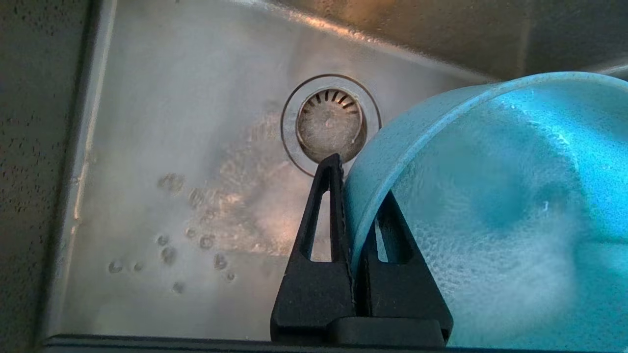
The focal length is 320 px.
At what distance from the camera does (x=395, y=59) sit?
1.145 feet

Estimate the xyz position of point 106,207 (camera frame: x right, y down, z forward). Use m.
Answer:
(-0.193, 0.025, 0.293)

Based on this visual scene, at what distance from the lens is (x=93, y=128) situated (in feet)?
0.95

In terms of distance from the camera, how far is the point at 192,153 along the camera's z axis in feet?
1.02

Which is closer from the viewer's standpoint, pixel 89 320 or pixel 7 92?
pixel 7 92

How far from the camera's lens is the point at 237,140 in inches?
12.66

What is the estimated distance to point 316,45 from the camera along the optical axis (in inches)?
12.91

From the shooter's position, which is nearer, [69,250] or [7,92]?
[7,92]

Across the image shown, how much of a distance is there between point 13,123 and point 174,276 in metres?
0.17

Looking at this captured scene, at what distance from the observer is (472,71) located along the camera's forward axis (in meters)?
0.37

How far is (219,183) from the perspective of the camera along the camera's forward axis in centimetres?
31.9

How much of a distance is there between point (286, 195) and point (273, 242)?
51 mm

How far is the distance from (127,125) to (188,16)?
118mm

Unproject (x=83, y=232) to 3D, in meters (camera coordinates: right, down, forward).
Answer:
(-0.211, 0.048, 0.288)

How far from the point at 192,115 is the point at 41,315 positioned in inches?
8.74

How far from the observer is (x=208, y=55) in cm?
30.6

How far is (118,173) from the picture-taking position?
29.6 centimetres

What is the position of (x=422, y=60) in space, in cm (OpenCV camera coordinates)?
(12.3, -13.6, 35.7)

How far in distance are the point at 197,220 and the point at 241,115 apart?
0.369 ft

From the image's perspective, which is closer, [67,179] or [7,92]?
[7,92]

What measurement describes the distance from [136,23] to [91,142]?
0.382 ft
